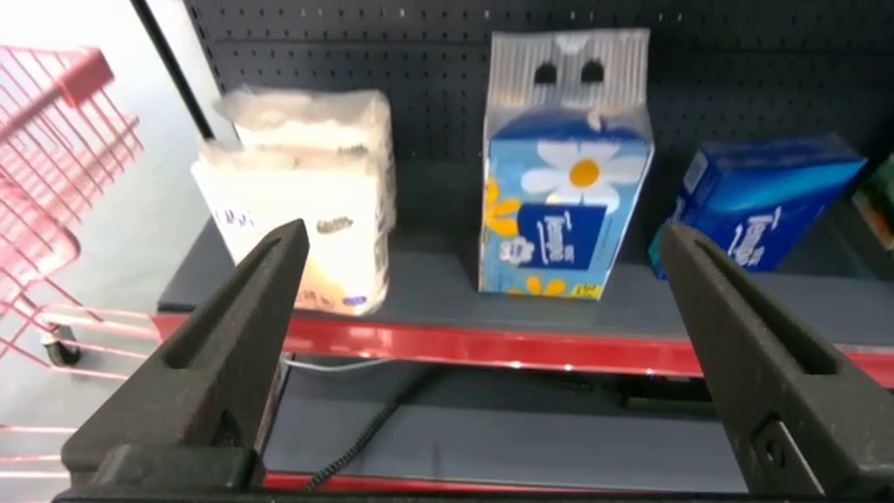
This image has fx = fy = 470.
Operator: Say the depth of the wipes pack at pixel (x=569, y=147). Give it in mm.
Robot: Roughly 372 mm.
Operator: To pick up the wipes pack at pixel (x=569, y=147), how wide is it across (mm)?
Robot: Roughly 133 mm.
